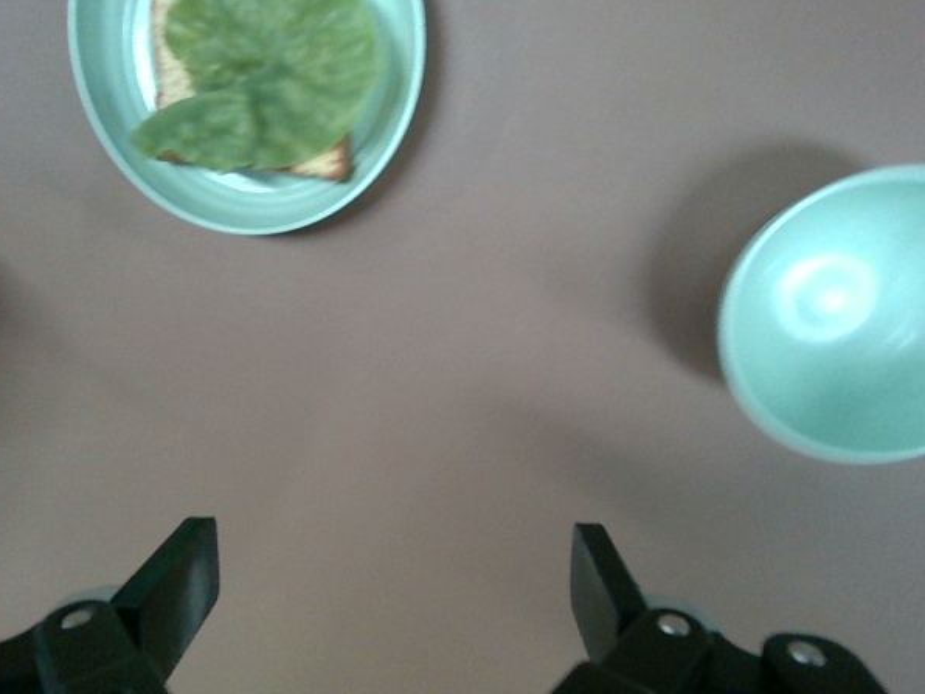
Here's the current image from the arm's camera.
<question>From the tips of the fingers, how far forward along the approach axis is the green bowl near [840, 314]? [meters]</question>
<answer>Looks like 0.151 meters.</answer>
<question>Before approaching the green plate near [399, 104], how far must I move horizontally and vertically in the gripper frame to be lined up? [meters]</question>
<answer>To center the green plate near [399, 104] on the tool axis, the gripper moves 0.008 meters left and 0.165 meters up.</answer>
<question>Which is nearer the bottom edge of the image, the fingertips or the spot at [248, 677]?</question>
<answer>The spot at [248, 677] is closer to the bottom edge than the fingertips.</answer>
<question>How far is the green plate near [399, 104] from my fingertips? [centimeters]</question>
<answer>The fingertips are 23.2 centimeters from the green plate near [399, 104].</answer>
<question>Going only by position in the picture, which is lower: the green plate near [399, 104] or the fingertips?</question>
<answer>The fingertips are lower in the picture.</answer>
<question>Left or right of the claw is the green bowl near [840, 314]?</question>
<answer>Confirmed: right.</answer>
